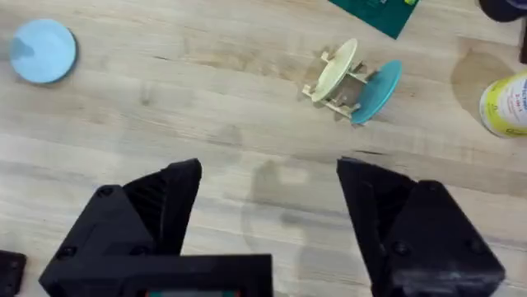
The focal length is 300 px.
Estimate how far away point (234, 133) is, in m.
0.53
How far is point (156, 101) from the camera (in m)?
0.54
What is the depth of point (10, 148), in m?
0.53
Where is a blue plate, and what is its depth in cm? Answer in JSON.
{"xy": [44, 50], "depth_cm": 53.7}
